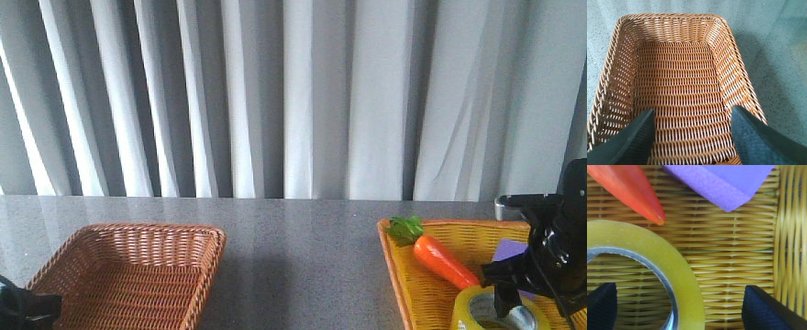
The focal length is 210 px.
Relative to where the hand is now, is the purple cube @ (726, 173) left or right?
right
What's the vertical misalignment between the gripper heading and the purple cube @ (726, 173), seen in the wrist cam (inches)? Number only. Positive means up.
2.6
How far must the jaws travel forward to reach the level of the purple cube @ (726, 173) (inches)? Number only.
0.7
